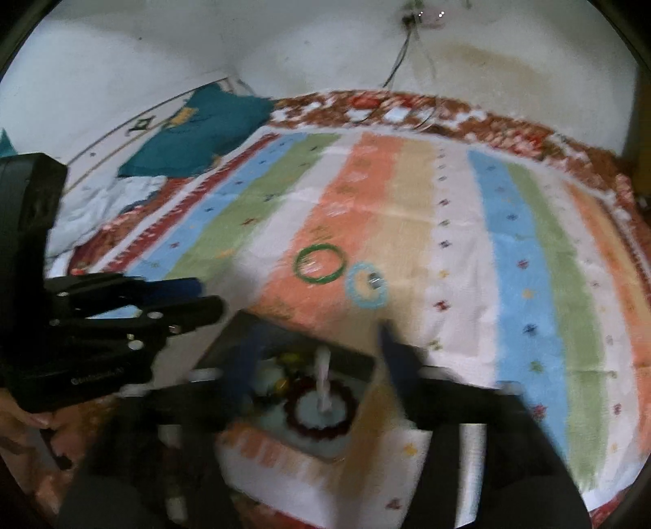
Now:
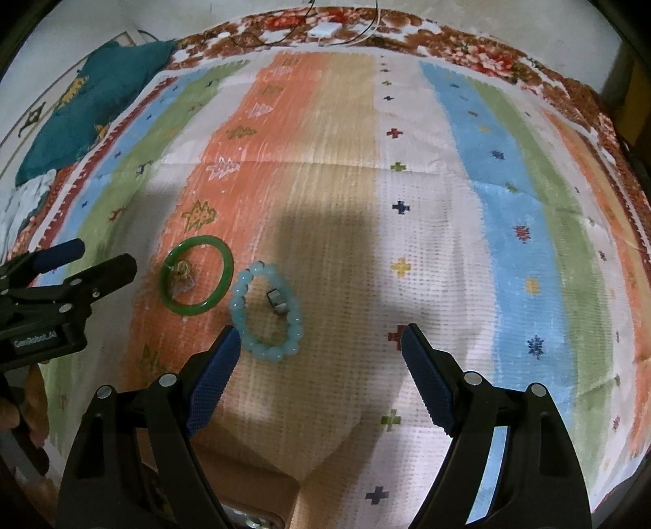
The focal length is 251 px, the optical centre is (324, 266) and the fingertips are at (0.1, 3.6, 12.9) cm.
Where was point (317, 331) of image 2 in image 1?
[395, 298]
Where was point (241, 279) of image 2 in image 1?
[351, 269]
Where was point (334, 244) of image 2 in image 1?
[407, 258]
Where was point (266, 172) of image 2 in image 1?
[366, 216]
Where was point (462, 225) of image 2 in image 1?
[481, 255]
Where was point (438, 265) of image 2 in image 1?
[465, 273]
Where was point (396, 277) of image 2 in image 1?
[441, 278]
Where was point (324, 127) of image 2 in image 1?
[401, 194]
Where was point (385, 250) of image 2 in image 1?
[435, 264]
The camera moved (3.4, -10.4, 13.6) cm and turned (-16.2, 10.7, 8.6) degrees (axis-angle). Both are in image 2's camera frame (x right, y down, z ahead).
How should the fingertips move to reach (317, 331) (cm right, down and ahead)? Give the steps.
In image 1: (395, 298)
Lens distortion: small
With the camera's turn undone = (395, 298) rotated by (16.2, -10.7, -8.6) degrees = (345, 219)
Shift in y = 219 − 331 = -112 px
Pixels from centre = 219 − 266 = -47 px
Depth = (focal length × move down − pixels from centre × move ahead) ÷ shift = (251 × (-10.4) − (-47) × 13.6) ÷ (-112) = (-2610.4 − (-639.2)) ÷ (-112) = -1971.2 ÷ (-112) = 17.6 cm
Right of the camera = (x − centre x) × depth ÷ focal length = (317 − 324) × 17.6 ÷ 251 = -0.5 cm
Down from the camera = (y − centre y) × depth ÷ focal length = (331 − 266) × 17.6 ÷ 251 = 4.6 cm
From the fingertips = (right, down, depth) − fingertips = (-0.5, 4.6, 17.6) − (0.1, 3.6, 12.9) = (-0.6, 1.0, 4.7) cm
Between the fingers? no
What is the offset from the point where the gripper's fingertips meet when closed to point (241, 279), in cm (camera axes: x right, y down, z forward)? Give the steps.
In image 1: (351, 269)
Lens distortion: small
With the camera's turn undone = (351, 269) rotated by (16.2, -10.7, -8.6) degrees = (299, 196)
Shift in y = 196 − 279 = -83 px
Pixels from centre = 196 − 266 = -70 px
Depth = (focal length × move down − pixels from centre × move ahead) ÷ shift = (251 × (-10.4) − (-70) × 13.6) ÷ (-83) = (-2610.4 − (-952)) ÷ (-83) = -1658.4 ÷ (-83) = 20.0 cm
Right of the camera ≈ -6.9 cm
Down from the camera ≈ 1.1 cm
From the fingertips = (right, down, depth) − fingertips = (-6.9, 1.1, 20.0) − (0.1, 3.6, 12.9) = (-7.0, -2.5, 7.1) cm
Between the fingers? no
